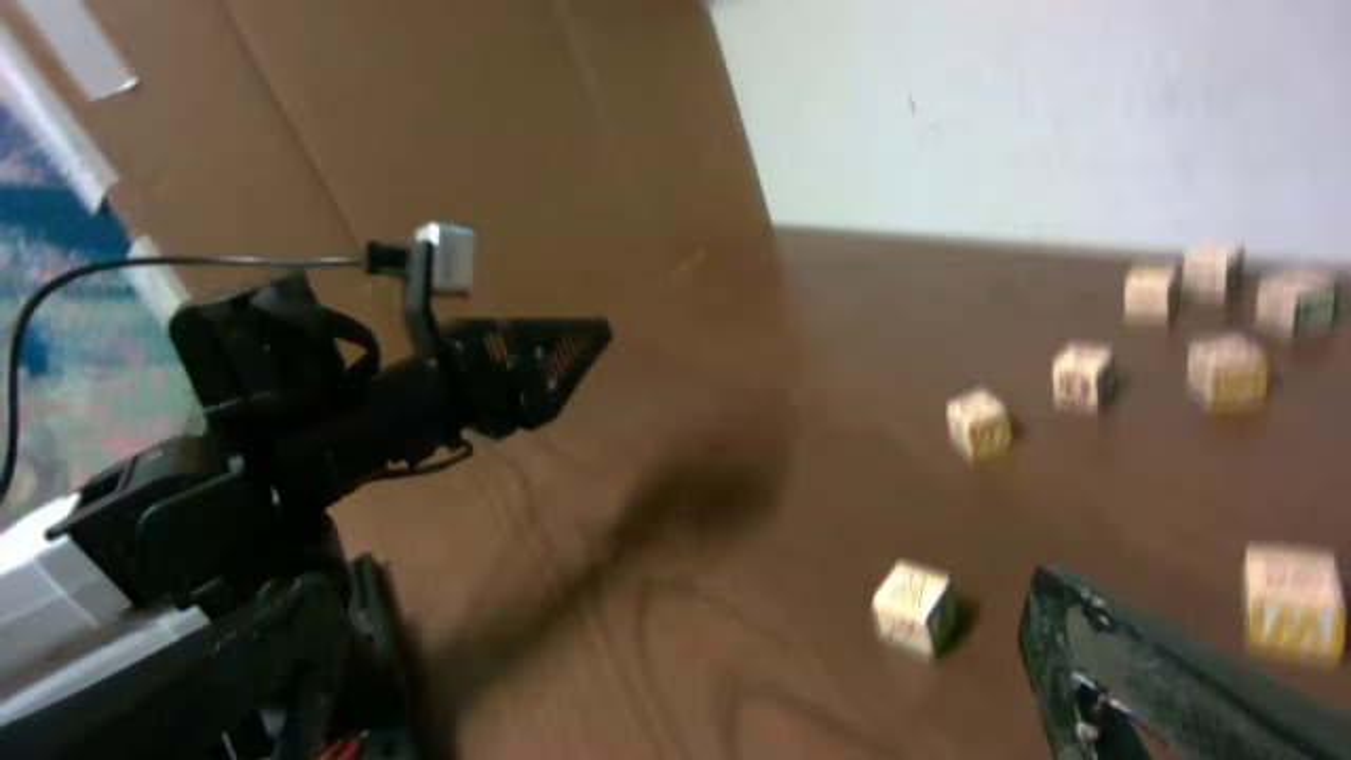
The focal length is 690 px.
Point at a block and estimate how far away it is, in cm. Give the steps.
Position in the image: (1292, 581)
Endpoints: (1294, 547), (1294, 657)
Apparent size = 657 - 547 = 110 px
Actual size ≈ 4.7 cm
Distance from the camera = focal length × actual size / apparent size = 690 × 4.7 / 110 = 29.5 cm
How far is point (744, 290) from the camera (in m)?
0.915
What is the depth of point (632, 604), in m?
0.468
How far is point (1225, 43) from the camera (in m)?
0.508
